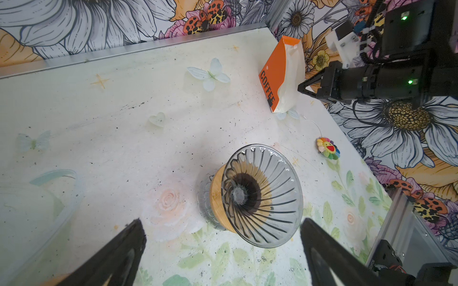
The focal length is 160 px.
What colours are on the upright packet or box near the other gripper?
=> Orange and white
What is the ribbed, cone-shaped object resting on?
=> A pale table with leaf and flower designs
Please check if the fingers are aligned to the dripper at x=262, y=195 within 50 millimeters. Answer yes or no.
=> No
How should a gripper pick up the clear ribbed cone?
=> Grip its rim or sides gently
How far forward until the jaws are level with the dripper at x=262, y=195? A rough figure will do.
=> 118 millimeters along the approach axis.
